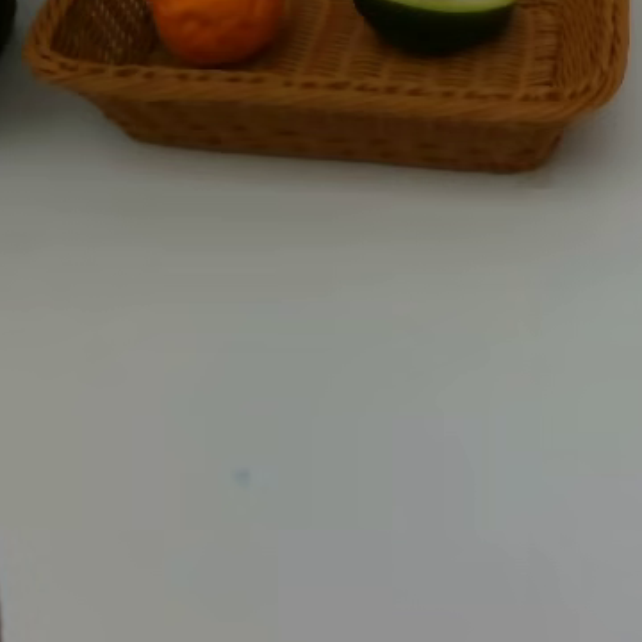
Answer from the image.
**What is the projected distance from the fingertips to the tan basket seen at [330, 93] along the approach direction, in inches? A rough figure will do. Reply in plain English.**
The remaining forward travel before the fingers are even with the tan basket seen at [330, 93] is 15 in.

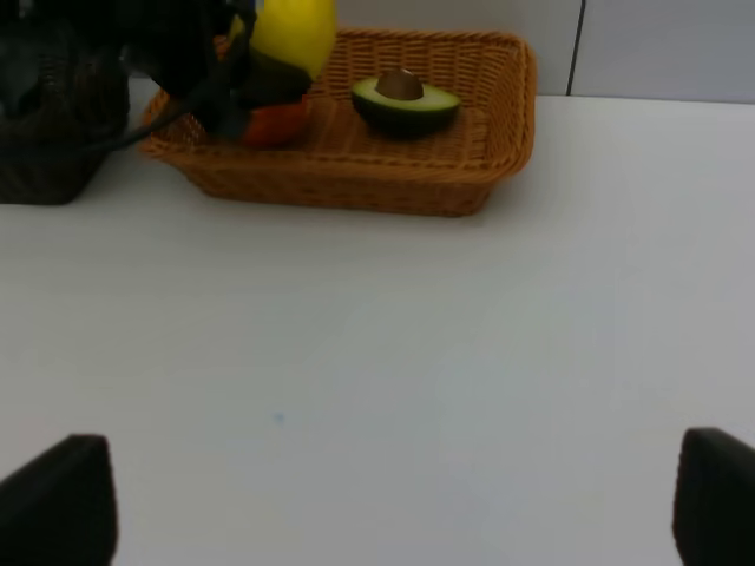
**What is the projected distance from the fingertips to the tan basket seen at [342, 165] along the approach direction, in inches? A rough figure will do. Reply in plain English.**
The remaining forward travel before the fingers are even with the tan basket seen at [342, 165] is 15 in.

